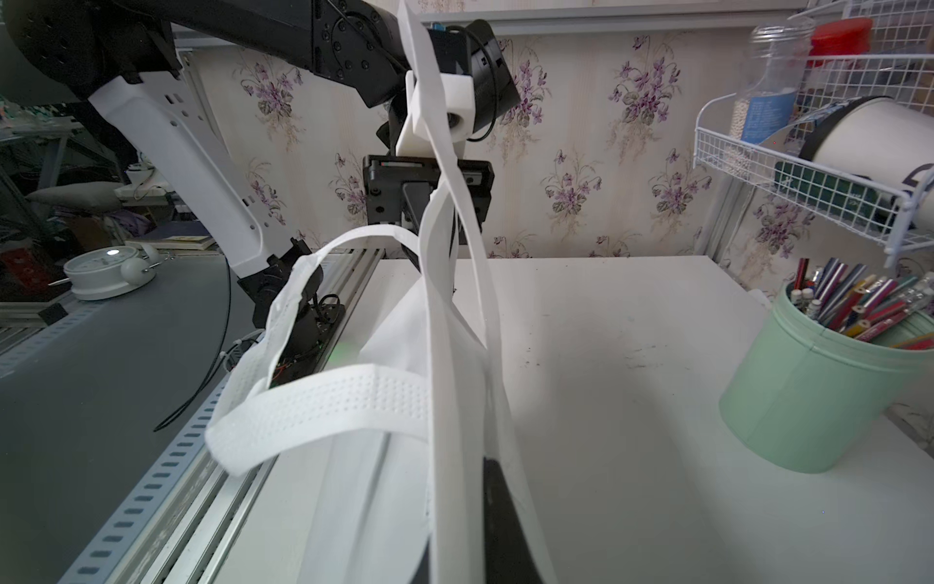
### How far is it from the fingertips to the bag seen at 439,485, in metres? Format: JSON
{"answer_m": 0.033}

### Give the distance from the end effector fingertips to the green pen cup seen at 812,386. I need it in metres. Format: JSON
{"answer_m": 0.367}

